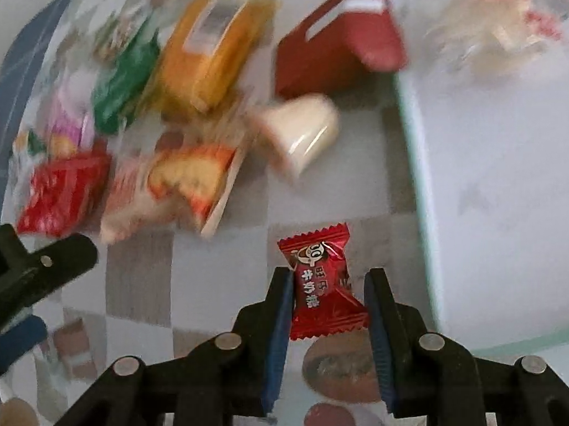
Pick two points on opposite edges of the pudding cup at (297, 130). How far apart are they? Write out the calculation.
Actual size ≈ 3.3 cm
Opposite edges: (271, 104), (321, 153)
Size in pixels = √((321 − 271)² + (153 − 104)²) = 70 px
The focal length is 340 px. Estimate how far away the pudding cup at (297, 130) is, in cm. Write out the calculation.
Depth = focal length × actual size ÷ size in pixels = 340 × 3.3 ÷ 70 = 16.0 cm
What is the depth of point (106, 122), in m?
0.21
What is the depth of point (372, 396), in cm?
14.0
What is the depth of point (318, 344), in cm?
15.5
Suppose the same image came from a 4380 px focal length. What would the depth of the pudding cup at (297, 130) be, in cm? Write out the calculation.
Depth = focal length × actual size ÷ size in pixels = 4380 × 3.3 ÷ 70 = 206.5 cm
